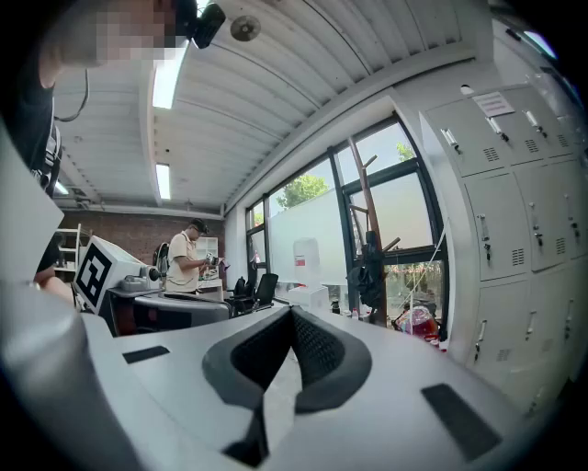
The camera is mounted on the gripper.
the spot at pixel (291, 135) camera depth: 1.68 m
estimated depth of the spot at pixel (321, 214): 1.83 m
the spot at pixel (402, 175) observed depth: 1.12 m
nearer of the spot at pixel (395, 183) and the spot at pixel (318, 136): the spot at pixel (395, 183)
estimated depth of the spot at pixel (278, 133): 1.70 m
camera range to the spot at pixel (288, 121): 1.51 m
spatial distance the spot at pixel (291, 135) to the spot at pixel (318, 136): 0.41 m
